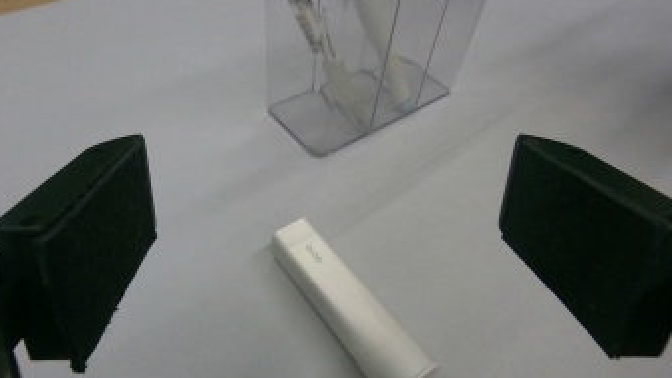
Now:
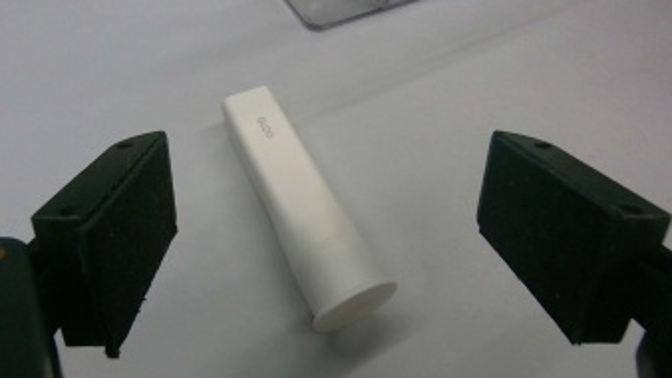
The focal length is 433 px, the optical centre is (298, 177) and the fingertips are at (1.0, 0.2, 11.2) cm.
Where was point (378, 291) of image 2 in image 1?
[430, 374]
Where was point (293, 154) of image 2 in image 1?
[341, 273]
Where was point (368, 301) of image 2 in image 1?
out of view
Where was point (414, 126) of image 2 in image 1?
[415, 230]
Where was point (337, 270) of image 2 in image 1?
[400, 364]
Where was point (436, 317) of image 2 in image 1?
out of view
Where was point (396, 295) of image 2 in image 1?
[438, 372]
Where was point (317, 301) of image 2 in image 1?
out of view
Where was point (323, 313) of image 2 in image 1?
out of view
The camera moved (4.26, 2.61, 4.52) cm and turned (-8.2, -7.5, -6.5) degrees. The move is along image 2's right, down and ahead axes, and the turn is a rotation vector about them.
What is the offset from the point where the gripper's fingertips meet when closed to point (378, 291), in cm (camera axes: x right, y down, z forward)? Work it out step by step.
In image 1: (430, 374)
Lens distortion: small
Corrected for the turn = (430, 374) rotated by (8.2, 7.5, 6.5) degrees = (465, 327)
Parallax in x = 465 - 378 = 87 px
Pixels from centre = 465 - 298 = 167 px
Depth = (focal length * move right - pixels from centre * move ahead) / parallax = (433 * 4.26 - 167 * 4.52) / 87 = (1844.58 - 754.84) / 87 = 1089.74 / 87 = 12.5 cm
Right of the camera = (x - centre x) * depth / focal length = (378 - 298) * 12.5 / 433 = 2.3 cm
Down from the camera = (y - centre y) * depth / focal length = (291 - 177) * 12.5 / 433 = 3.3 cm
From the fingertips = (right, down, depth) - fingertips = (2.3, 3.3, 12.5) - (1.0, 0.2, 11.2) = (1.3, 3.1, 1.3) cm
Is that point where the fingertips would close? no
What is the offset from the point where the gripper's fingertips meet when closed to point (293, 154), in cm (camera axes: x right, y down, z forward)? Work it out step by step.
In image 1: (341, 273)
Lens distortion: small
Corrected for the turn = (341, 273) rotated by (8.2, 7.5, 6.5) degrees = (390, 218)
Parallax in x = 390 - 293 = 97 px
Pixels from centre = 390 - 298 = 92 px
Depth = (focal length * move right - pixels from centre * move ahead) / parallax = (433 * 4.26 - 92 * 4.52) / 97 = (1844.58 - 415.84) / 97 = 1428.74 / 97 = 14.7 cm
Right of the camera = (x - centre x) * depth / focal length = (293 - 298) * 14.7 / 433 = -0.2 cm
Down from the camera = (y - centre y) * depth / focal length = (154 - 177) * 14.7 / 433 = -0.8 cm
From the fingertips = (right, down, depth) - fingertips = (-0.2, -0.8, 14.7) - (1.0, 0.2, 11.2) = (-1.2, -1.0, 3.5) cm
Is that point where the fingertips would close? no
